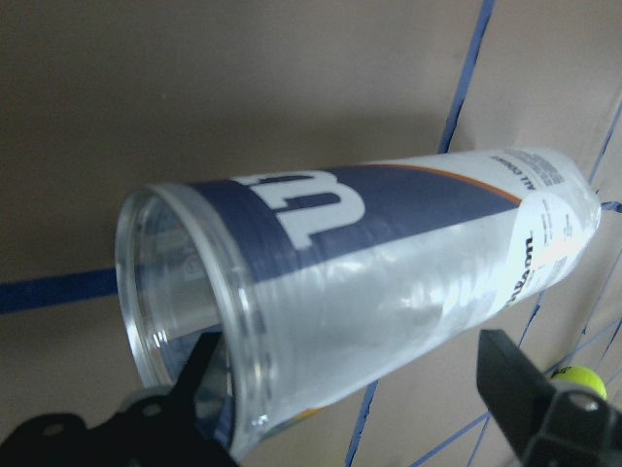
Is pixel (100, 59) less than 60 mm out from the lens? No.
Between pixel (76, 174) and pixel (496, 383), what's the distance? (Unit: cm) 13.7 cm.
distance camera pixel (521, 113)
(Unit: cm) 27.8 cm.
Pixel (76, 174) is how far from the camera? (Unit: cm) 12.9 cm.
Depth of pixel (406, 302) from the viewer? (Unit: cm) 12.9 cm.
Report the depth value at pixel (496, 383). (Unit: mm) 136 mm.
